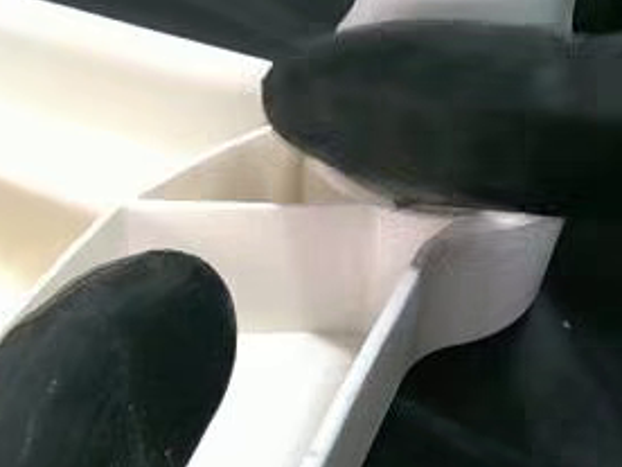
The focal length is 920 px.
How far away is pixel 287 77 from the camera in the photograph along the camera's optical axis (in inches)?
5.64

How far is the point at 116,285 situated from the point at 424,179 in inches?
2.41

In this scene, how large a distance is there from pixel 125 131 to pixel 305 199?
0.041 metres

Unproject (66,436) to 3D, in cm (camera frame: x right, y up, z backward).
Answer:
(-1.7, -1.4, -6.5)

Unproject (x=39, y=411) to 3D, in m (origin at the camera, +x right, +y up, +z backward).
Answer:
(-0.019, -0.013, -0.066)

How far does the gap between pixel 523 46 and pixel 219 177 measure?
0.074 meters

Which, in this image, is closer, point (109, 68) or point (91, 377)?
point (91, 377)

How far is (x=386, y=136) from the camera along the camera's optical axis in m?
0.132

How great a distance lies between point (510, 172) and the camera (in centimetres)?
12.2

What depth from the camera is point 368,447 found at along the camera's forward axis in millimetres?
158

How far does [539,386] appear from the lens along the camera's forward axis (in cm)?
18.3

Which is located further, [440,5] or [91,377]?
[440,5]

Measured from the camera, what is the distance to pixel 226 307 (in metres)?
0.102

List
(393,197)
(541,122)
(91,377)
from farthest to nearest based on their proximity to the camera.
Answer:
(393,197) → (541,122) → (91,377)

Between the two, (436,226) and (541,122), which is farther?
(436,226)

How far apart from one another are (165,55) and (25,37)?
0.029m

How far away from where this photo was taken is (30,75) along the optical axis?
7.62 inches

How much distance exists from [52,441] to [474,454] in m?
0.117

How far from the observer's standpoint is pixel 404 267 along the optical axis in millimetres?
160

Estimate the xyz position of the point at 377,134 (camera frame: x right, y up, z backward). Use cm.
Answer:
(1.0, 1.4, -13.4)

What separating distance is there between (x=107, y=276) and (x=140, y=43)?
11.1 centimetres

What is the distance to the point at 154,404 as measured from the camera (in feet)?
0.264

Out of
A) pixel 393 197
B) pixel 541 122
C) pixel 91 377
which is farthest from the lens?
pixel 393 197
